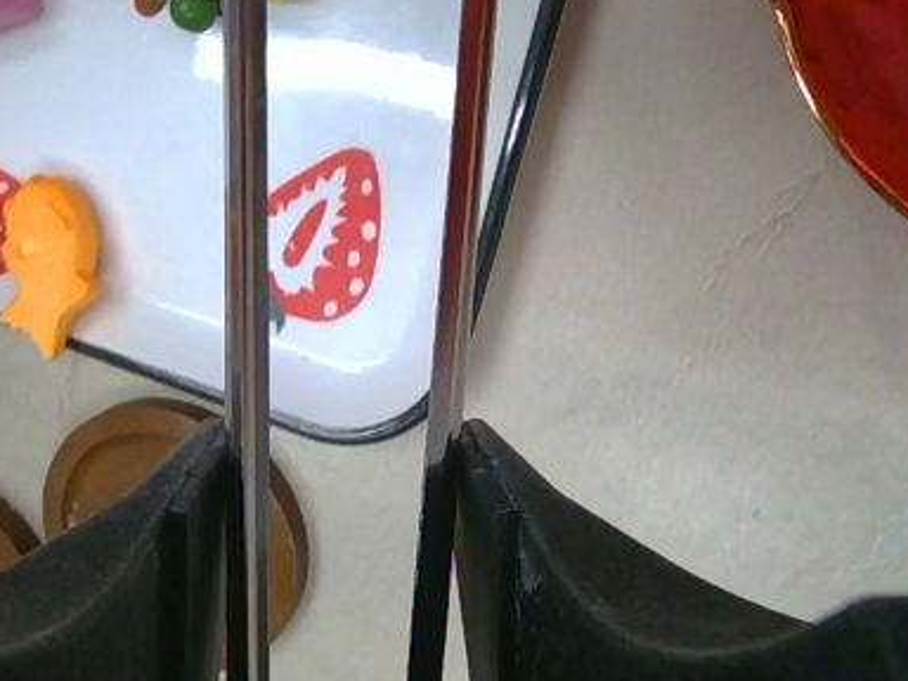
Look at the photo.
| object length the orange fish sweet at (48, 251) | 2.4 inches |
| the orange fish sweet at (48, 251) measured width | 1.3 inches |
